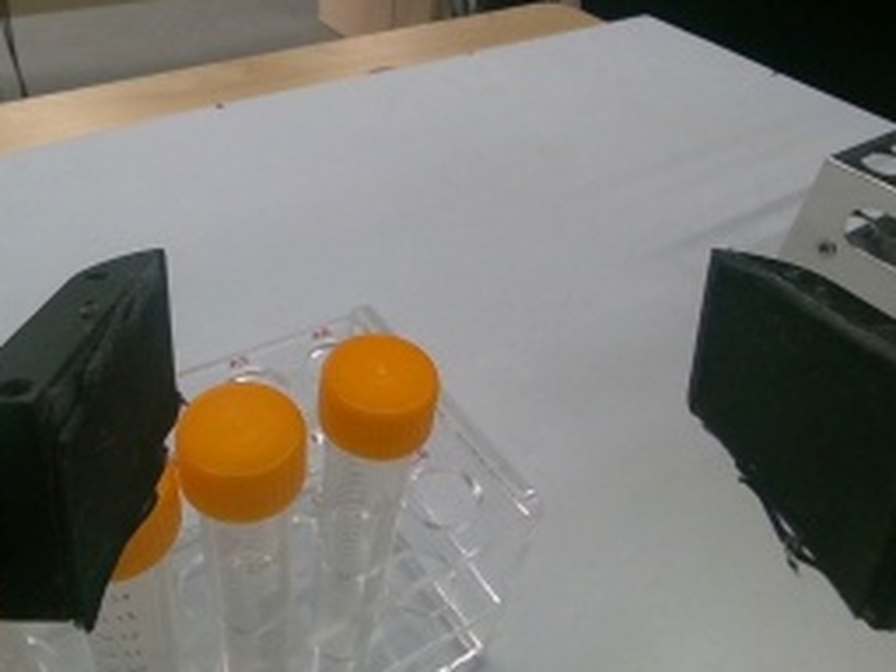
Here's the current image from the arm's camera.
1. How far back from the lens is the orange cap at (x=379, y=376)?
0.131 meters
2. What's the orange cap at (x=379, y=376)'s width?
0.020 meters
